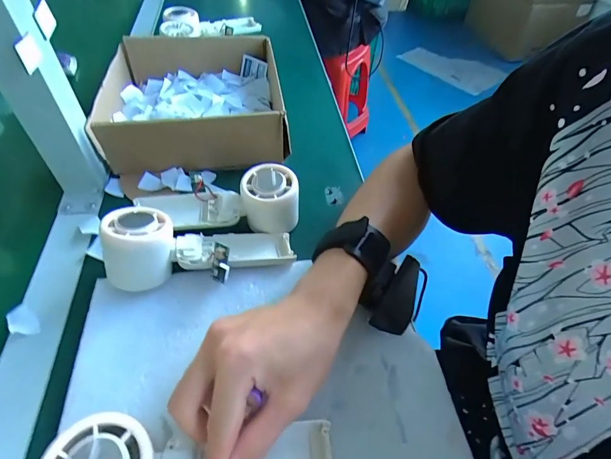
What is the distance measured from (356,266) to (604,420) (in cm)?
17.7

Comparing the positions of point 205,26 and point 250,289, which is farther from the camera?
point 205,26

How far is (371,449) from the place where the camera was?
0.25 m

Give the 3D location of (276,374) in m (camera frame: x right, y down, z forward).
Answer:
(-0.016, 0.082, 0.206)

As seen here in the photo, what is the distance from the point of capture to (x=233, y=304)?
318 mm

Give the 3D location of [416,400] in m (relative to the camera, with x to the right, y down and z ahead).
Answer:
(0.083, 0.129, 0.274)

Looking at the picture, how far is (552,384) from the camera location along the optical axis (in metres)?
0.24

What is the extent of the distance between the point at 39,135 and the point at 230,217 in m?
0.20

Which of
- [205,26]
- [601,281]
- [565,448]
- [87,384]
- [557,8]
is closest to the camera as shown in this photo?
[601,281]

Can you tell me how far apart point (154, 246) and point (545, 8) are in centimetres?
266.4

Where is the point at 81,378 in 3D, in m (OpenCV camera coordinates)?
(-0.172, 0.114, 0.279)

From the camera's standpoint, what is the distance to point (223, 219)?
1.175 ft

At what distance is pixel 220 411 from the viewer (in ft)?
0.66

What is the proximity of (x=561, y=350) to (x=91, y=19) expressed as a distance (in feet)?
3.99

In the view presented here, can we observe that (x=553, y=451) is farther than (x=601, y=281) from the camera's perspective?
Yes

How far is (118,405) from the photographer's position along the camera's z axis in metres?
0.27

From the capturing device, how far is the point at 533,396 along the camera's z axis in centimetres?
24.3

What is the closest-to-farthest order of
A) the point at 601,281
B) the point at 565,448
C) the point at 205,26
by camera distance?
1. the point at 601,281
2. the point at 565,448
3. the point at 205,26

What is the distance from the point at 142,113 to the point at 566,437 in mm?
521

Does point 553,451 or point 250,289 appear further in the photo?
point 250,289

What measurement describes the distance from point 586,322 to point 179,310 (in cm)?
29.5

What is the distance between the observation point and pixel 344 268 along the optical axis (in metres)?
0.28

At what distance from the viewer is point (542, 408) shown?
24.1 cm
